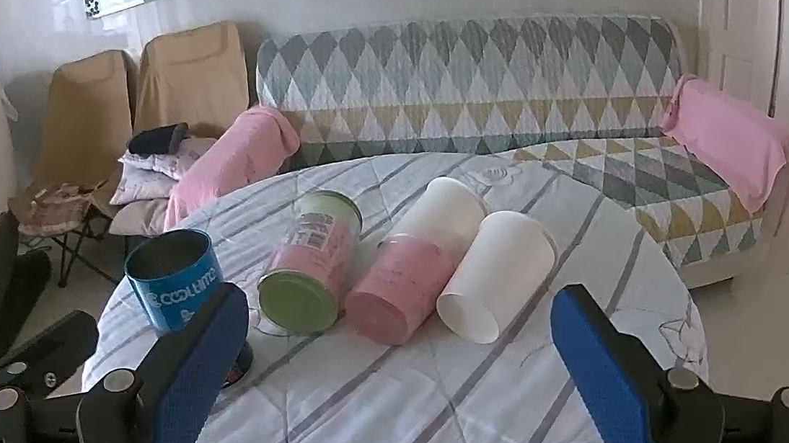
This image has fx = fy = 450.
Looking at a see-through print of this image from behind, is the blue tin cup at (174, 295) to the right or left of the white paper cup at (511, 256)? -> Right
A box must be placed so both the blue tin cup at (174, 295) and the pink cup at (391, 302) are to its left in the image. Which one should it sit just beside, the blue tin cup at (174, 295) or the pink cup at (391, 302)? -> The pink cup
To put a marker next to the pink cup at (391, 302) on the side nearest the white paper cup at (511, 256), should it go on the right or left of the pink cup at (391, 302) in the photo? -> Right
